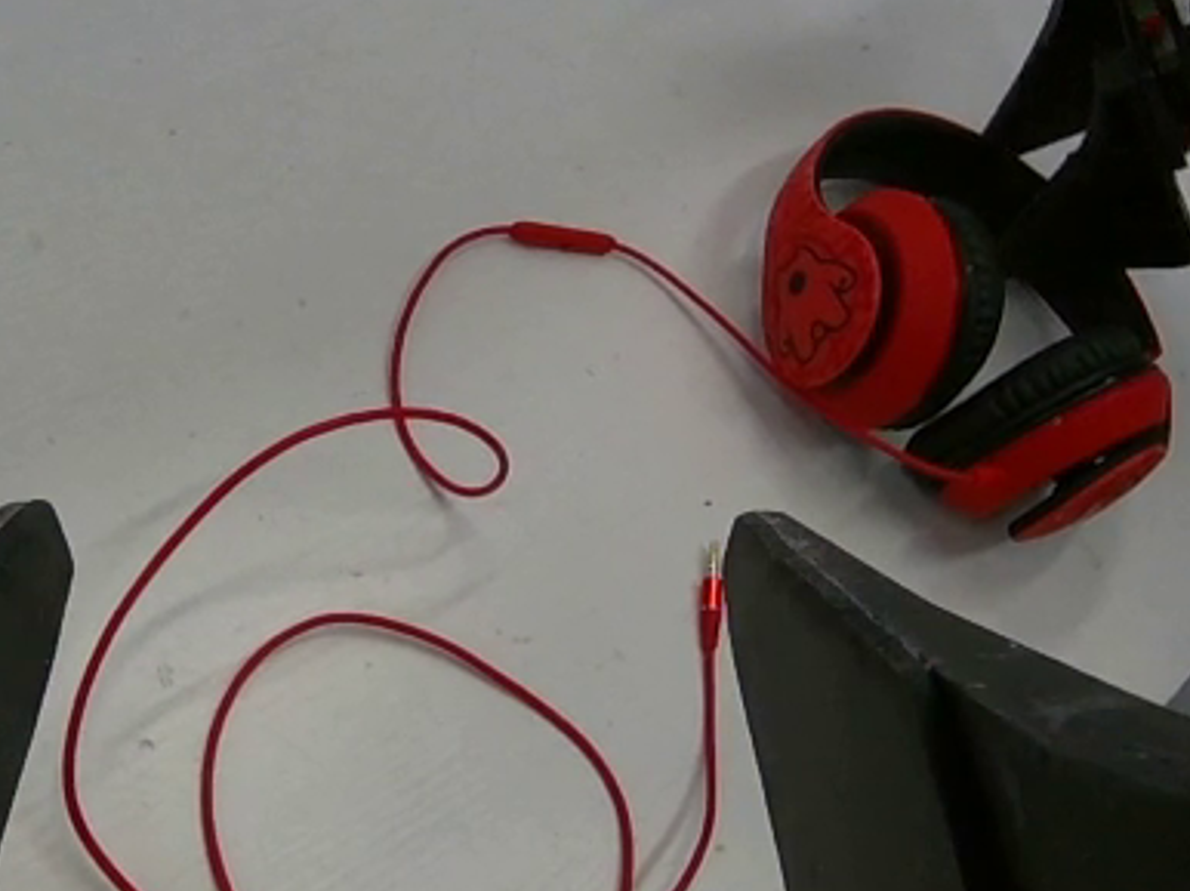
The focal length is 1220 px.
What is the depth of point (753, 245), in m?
0.50
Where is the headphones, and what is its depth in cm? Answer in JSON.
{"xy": [883, 288], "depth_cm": 41.8}
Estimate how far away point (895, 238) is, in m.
0.42
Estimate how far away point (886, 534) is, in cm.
45.1
